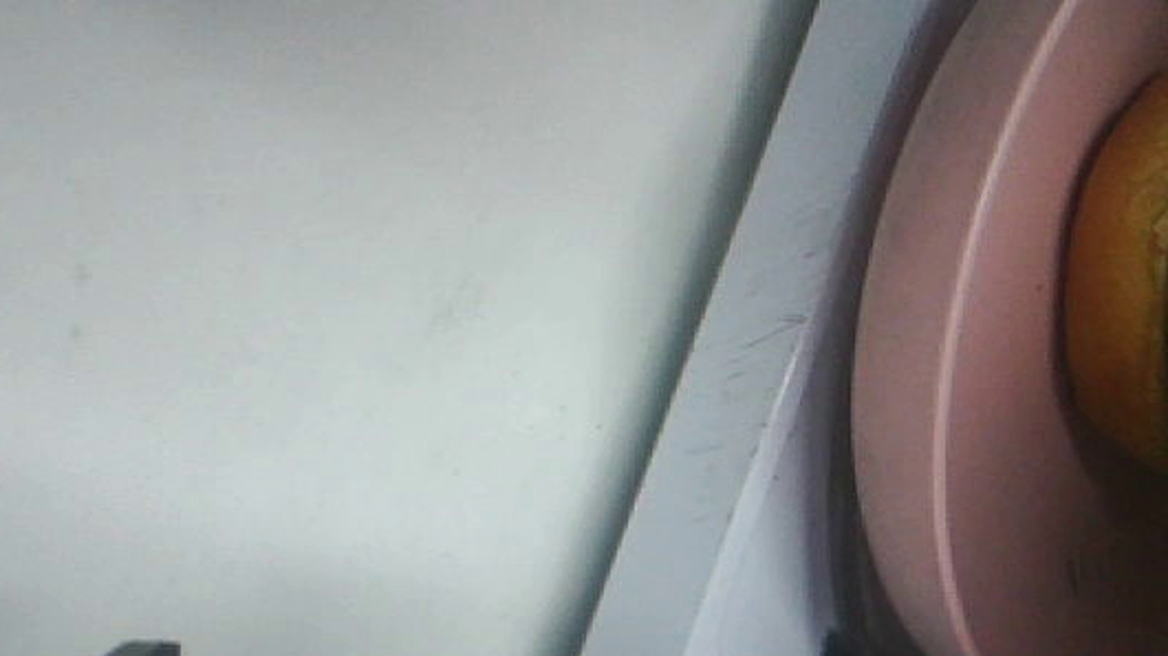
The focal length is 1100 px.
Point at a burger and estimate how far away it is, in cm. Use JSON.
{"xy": [1147, 258], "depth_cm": 26.0}
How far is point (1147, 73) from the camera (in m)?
0.277
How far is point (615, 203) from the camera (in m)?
0.258
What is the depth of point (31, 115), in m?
0.181
